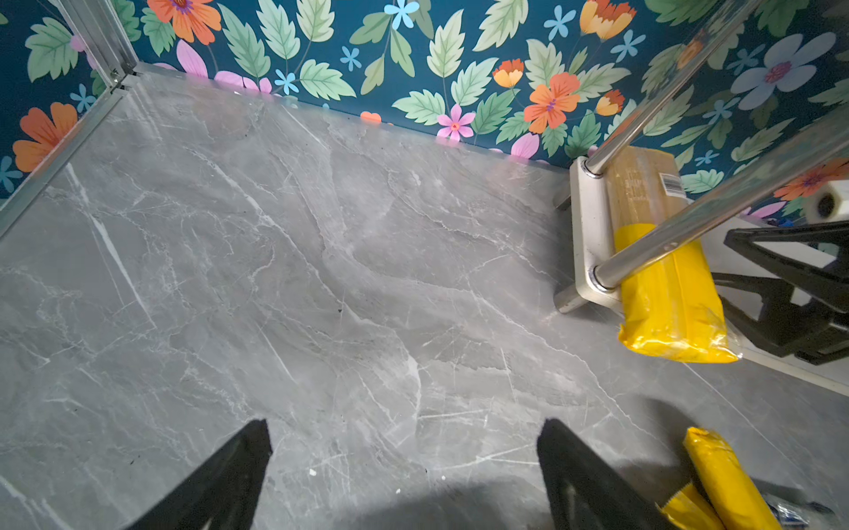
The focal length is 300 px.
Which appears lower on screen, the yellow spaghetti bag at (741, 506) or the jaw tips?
the yellow spaghetti bag at (741, 506)
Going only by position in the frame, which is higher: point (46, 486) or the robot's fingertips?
the robot's fingertips
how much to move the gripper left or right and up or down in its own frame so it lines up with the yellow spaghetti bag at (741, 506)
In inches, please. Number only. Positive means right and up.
(10.9, -7.6)
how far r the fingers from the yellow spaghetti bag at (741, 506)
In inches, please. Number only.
13.6
